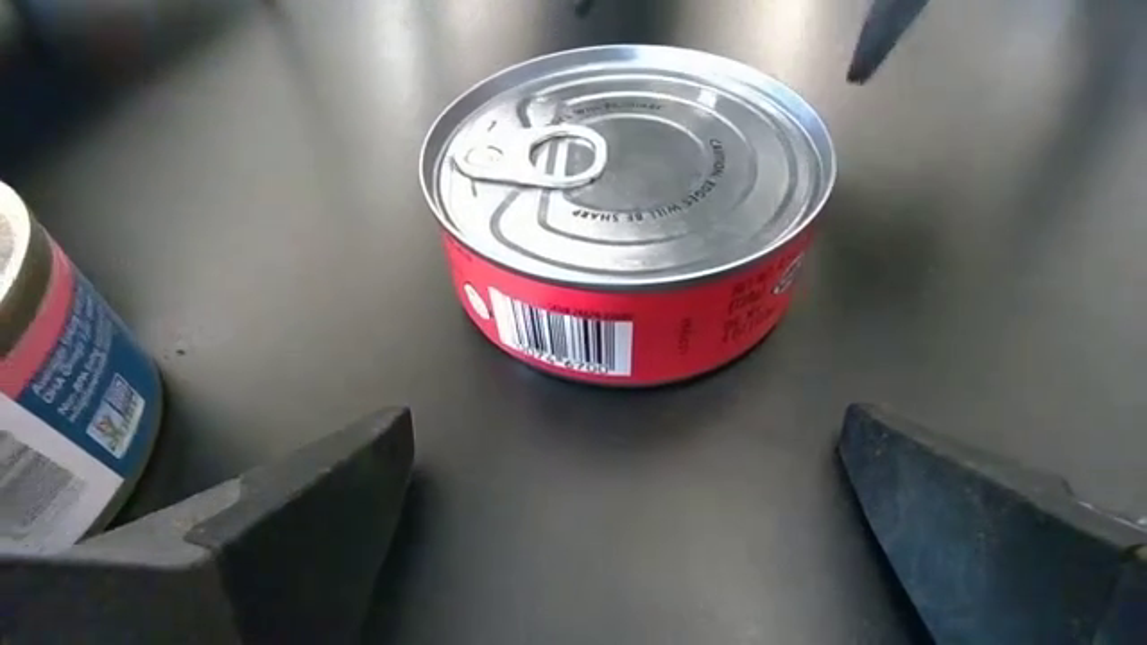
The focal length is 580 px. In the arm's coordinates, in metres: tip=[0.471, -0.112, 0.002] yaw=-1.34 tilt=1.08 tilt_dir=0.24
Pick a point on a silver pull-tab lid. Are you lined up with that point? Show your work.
Silver pull-tab lid: at (495, 162)
Going straight down, the gripper lands at: (630, 440)
Error right in the picture ~ -0.027 m
Error up in the picture ~ 0.046 m
Picture right, in the arm's axes = (cos(yaw), sin(yaw)) = (cos(-1.34), sin(-1.34)) = (0.229, -0.973)
Picture up, in the arm's axes = (-sin(yaw), cos(yaw)) = (0.973, 0.229)
Move = error right * picture right + error up * picture up = -0.027 * (0.229, -0.973) + 0.046 * (0.973, 0.229) = (0.039, 0.037) m
New position = tip + move = (0.471, -0.112) + (0.039, 0.037) = (0.510, -0.075) m
Distance to move = sqrt(0.039**2 + 0.037**2) = 0.054 m
Lined up (within 0.02 m)? 0.054 >= 0.02, so no
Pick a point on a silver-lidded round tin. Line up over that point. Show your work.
Silver-lidded round tin: at (631, 162)
Going straight down, the gripper lands at: (630, 440)
Error right in the picture ~ 0.001 m
Error up in the picture ~ 0.045 m
Picture right, in the arm's axes = (cos(yaw), sin(yaw)) = (cos(-1.34), sin(-1.34)) = (0.229, -0.973)
Picture up, in the arm's axes = (-sin(yaw), cos(yaw)) = (0.973, 0.229)
Move = error right * picture right + error up * picture up = 0.001 * (0.229, -0.973) + 0.045 * (0.973, 0.229) = (0.044, 0.009) m
New position = tip + move = (0.471, -0.112) + (0.044, 0.009) = (0.515, -0.103) m
Distance to move = sqrt(0.044**2 + 0.009**2) = 0.045 m
Lined up before moving (within 0.02 m)? 0.045 >= 0.02, so no
